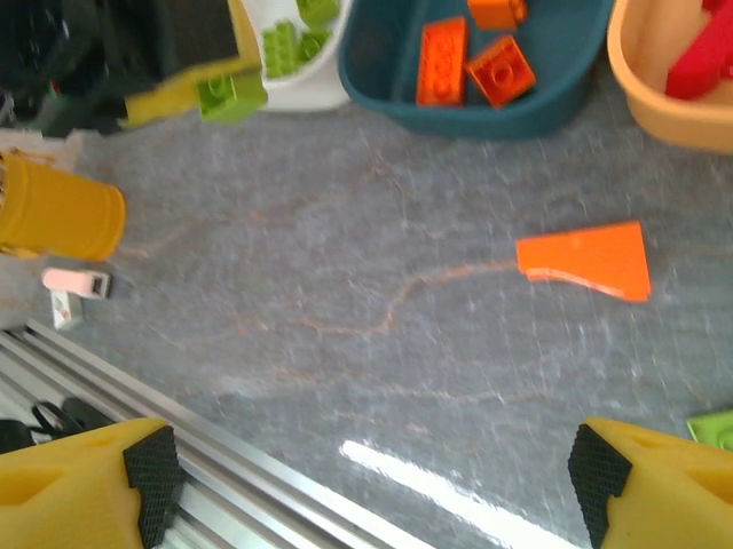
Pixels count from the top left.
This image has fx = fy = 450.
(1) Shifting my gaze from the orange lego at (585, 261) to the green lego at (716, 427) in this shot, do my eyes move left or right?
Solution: right
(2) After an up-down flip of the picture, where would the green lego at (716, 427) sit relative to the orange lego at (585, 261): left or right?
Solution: right
